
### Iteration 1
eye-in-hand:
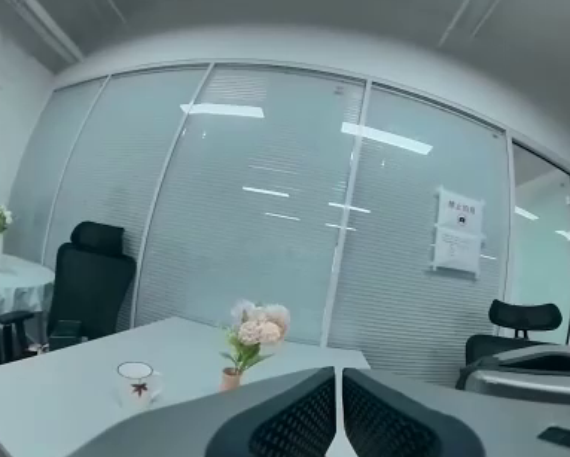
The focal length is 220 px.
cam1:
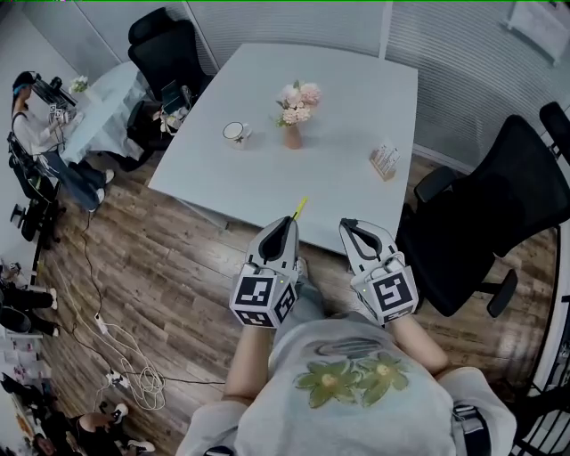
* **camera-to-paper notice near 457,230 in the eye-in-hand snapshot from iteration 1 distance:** 1.049 m

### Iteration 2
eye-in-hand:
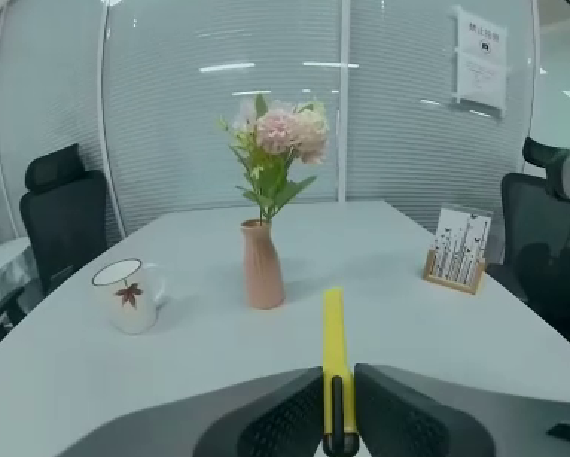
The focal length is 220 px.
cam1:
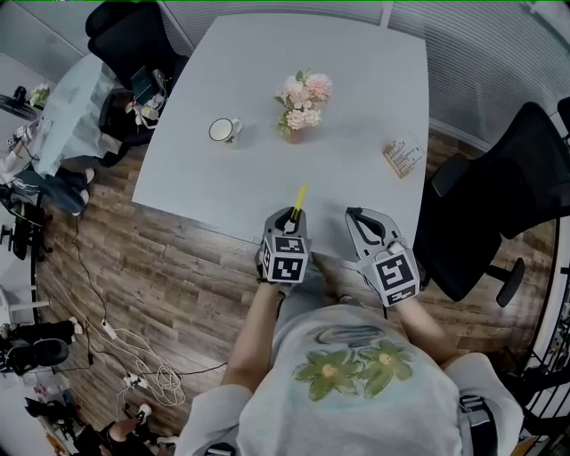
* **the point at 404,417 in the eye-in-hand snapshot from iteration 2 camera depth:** 0.050 m
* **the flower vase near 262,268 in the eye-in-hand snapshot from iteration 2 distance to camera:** 0.326 m
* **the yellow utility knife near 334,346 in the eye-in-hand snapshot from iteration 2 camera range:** 0.120 m
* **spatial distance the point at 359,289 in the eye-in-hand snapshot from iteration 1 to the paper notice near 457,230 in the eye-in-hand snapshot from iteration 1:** 0.692 m
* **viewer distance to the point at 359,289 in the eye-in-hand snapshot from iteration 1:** 1.076 m
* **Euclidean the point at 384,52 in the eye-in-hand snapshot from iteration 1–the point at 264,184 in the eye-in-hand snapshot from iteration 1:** 1.354 m
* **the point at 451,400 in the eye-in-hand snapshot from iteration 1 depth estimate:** 0.047 m
